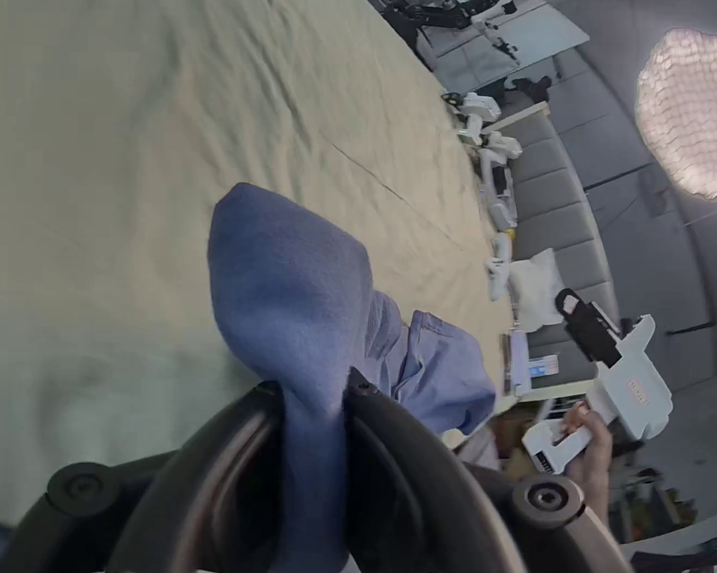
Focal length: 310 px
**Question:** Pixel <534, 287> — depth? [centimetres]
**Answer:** 95 centimetres.

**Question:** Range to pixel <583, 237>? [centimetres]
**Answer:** 96 centimetres.

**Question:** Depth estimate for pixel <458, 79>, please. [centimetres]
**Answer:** 259 centimetres.

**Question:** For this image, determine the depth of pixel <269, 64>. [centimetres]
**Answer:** 27 centimetres.

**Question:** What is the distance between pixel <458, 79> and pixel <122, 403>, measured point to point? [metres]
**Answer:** 3.48 metres.

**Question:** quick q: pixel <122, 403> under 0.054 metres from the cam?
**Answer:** No.

